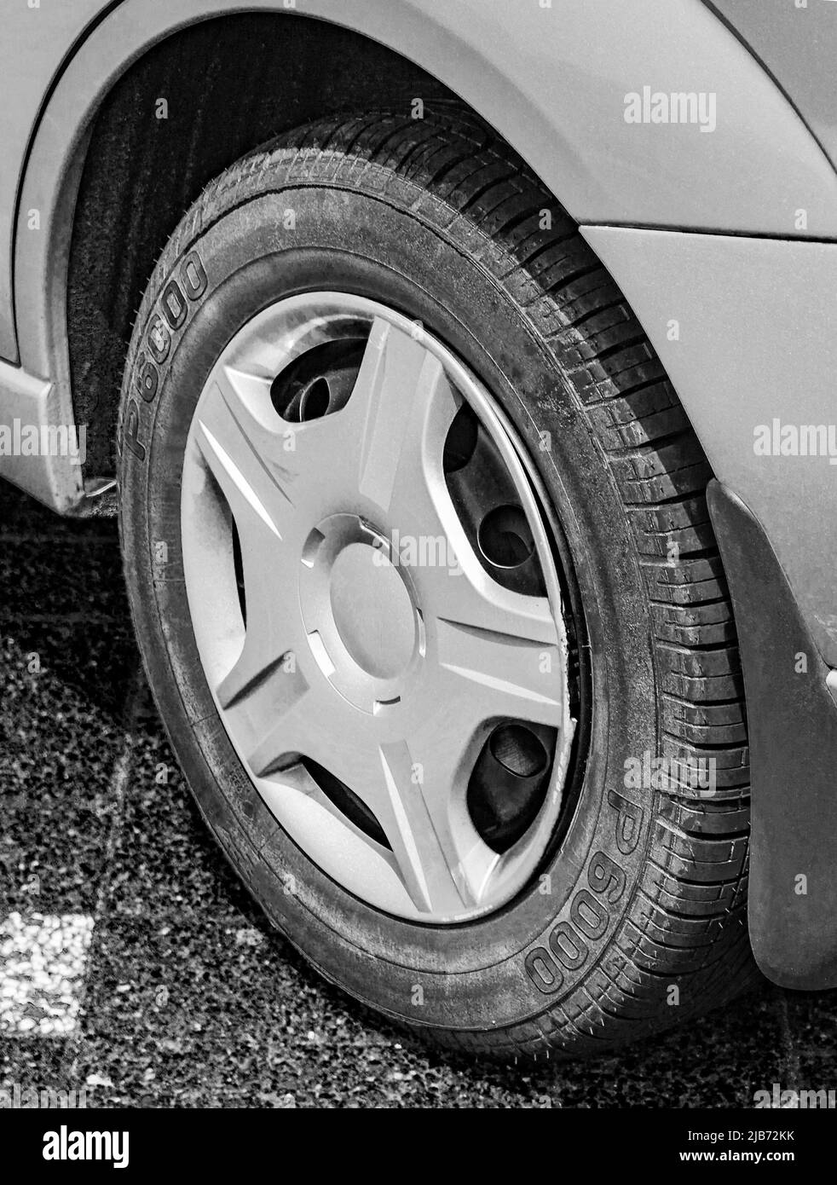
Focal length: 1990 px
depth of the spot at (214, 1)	126cm
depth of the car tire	113cm
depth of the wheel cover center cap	129cm
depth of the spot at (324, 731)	134cm
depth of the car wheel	123cm
